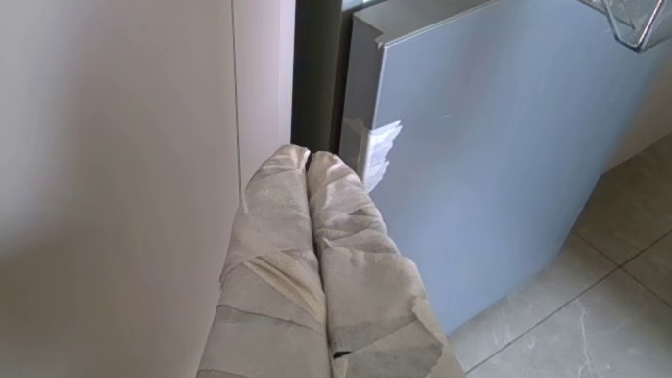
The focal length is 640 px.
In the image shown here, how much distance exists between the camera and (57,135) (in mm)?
477

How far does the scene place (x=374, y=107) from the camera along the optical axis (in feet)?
1.97

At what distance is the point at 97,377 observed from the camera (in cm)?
71.2

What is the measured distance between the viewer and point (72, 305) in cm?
60.5

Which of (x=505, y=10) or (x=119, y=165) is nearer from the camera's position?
(x=119, y=165)

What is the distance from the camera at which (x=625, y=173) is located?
5.197 ft

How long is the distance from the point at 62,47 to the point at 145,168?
0.15m

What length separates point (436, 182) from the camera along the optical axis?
77.6 cm

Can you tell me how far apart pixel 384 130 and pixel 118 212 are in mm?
265

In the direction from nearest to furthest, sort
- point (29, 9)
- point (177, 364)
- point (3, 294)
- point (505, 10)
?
point (29, 9), point (3, 294), point (505, 10), point (177, 364)

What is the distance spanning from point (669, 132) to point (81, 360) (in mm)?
1524

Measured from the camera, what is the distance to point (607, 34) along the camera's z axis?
0.82 metres

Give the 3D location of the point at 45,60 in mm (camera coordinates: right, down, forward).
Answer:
(-206, -91, 433)

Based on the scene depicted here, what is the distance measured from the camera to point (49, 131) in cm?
47.0

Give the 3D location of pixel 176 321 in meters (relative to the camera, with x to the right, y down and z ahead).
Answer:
(-0.193, 0.160, 0.748)

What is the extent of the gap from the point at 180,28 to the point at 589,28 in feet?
1.63

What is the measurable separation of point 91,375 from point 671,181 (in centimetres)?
137.8

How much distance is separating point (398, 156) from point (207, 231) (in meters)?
0.22

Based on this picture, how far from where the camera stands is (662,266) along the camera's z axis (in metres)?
1.41

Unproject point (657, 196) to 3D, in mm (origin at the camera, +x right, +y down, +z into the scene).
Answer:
(712, 19, 1544)

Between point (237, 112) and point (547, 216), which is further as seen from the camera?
point (547, 216)

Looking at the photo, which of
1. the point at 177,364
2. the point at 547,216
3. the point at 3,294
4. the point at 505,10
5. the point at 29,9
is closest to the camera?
the point at 29,9

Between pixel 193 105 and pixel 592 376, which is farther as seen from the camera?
pixel 592 376
